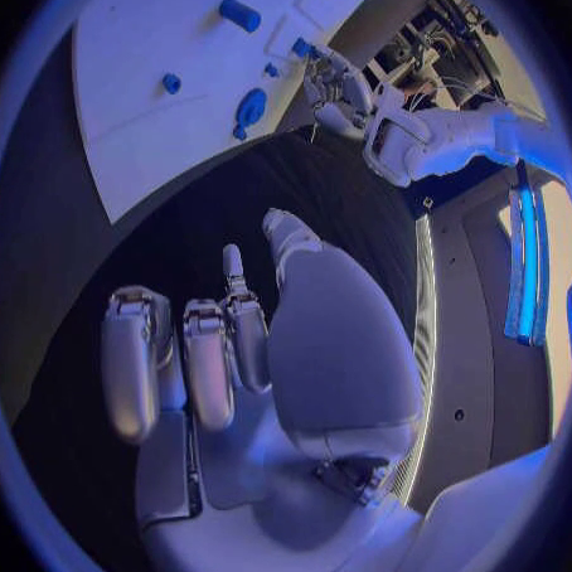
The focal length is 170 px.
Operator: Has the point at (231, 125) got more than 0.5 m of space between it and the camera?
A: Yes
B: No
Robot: B
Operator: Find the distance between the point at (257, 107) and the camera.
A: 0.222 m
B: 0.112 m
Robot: A
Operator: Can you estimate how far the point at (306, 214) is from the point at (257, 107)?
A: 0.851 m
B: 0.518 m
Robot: A
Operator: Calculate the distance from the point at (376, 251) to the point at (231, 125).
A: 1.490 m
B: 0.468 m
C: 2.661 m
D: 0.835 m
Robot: A
